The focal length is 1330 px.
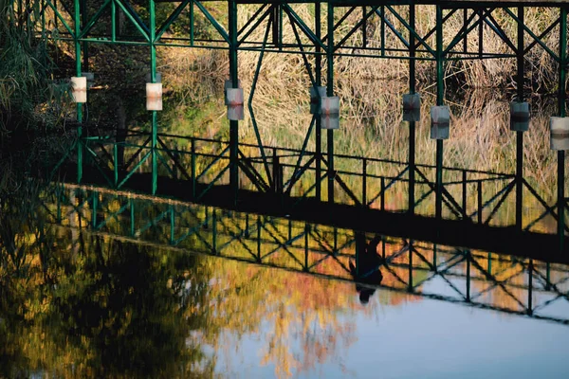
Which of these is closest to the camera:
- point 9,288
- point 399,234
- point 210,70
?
point 9,288

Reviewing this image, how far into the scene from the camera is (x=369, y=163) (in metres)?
16.6

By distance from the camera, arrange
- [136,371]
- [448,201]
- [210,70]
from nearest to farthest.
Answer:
[136,371], [448,201], [210,70]

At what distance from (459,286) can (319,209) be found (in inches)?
126

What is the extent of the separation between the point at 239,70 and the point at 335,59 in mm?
2100

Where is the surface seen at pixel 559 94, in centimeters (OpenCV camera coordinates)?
(361, -125, 1739)

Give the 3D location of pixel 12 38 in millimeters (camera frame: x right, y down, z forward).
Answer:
(-3614, -2012, 17656)

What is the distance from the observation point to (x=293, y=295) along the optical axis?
943cm

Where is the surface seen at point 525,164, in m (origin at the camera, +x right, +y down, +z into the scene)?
(2.95, -0.31, 16.20)

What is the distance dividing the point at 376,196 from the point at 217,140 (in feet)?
17.5

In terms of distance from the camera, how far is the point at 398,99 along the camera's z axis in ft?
81.6

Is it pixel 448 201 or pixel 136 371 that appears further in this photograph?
pixel 448 201

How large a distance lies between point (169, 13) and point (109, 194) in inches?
776

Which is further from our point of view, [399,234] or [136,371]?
[399,234]

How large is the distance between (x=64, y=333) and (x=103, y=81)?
69.3 feet

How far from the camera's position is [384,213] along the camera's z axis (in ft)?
41.8

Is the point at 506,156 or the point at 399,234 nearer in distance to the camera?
the point at 399,234

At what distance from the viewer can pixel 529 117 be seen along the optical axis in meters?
21.4

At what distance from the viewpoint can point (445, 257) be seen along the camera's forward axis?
431 inches

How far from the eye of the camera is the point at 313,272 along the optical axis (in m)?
10.1

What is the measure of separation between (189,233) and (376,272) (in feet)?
7.48

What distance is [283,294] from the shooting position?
948 cm

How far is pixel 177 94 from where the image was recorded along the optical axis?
2634cm
